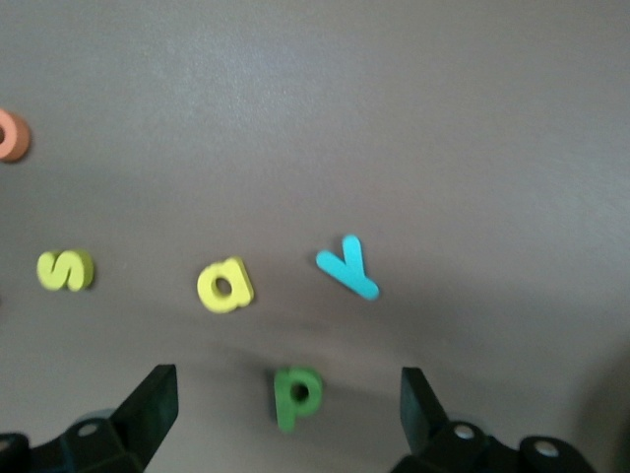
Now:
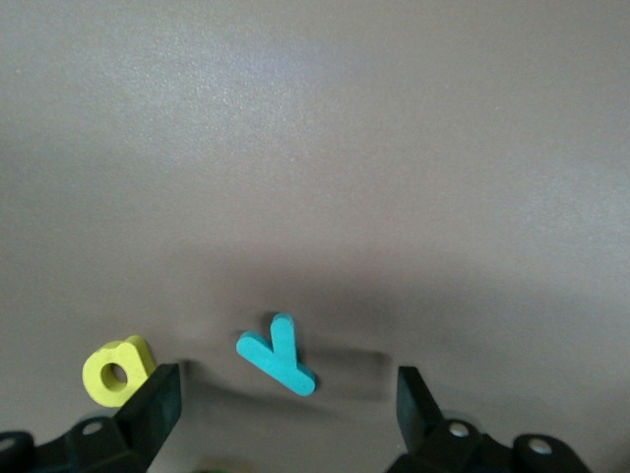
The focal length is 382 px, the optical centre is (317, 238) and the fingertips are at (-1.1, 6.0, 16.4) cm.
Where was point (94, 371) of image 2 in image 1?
[207, 284]
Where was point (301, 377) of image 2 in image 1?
[368, 283]
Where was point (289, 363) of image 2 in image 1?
[358, 272]
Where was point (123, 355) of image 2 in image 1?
[228, 271]
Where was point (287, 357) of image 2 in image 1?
[356, 268]
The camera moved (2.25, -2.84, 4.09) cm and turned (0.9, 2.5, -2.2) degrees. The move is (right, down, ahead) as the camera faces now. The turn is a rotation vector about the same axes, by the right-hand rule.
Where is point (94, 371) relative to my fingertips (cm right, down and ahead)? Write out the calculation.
In image 1: (207, 284)
Lens distortion: small
Corrected for the turn = (207, 284) rotated by (-0.9, -2.5, 2.2) degrees = (187, 286)
Disparity in x = 187 - 94 = 93 px
Pixels from centre = 187 - 317 = -130 px
Depth = (focal length * move right - pixels from centre * move ahead) / disparity = (382 * 2.25 - (-130) * 4.09) / 93 = (859.5 - (-531.7)) / 93 = 1391.2 / 93 = 15.0 cm
Right of the camera ~ -8.9 cm
Down from the camera ~ 5.3 cm
Offset = (right, down, depth) - fingertips = (-8.9, 5.3, 15.0) - (-1.1, 6.0, 16.4) = (-7.8, -0.7, -1.4) cm
Between the fingers? no
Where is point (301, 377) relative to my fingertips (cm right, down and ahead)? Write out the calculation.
In image 1: (368, 283)
Lens distortion: small
Corrected for the turn = (368, 283) rotated by (-0.9, -2.5, 2.2) degrees = (349, 290)
Disparity in y = 290 - 377 = -87 px
Pixels from centre = 290 - 238 = 52 px
Depth = (focal length * move down - pixels from centre * move ahead) / disparity = (382 * (-2.84) - 52 * 4.09) / (-87) = (-1084.88 - 212.68) / (-87) = -1297.56 / (-87) = 14.9 cm
Right of the camera = (x - centre x) * depth / focal length = (301 - 317) * 14.9 / 382 = -0.6 cm
Down from the camera = (y - centre y) * depth / focal length = (377 - 238) * 14.9 / 382 = 5.4 cm
Offset = (right, down, depth) - fingertips = (-0.6, 5.4, 14.9) - (-1.1, 6.0, 16.4) = (0.5, -0.6, -1.5) cm
Between the fingers? yes
